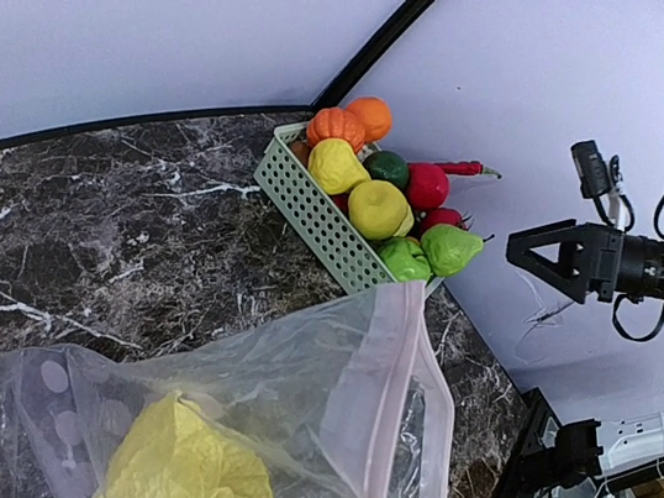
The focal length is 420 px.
### how wide is the lemon at (337, 169), more than 4in?
no

### Please compute the straight-line distance between the basket at (282, 176) and the lemon at (337, 169). (in inches)
3.2

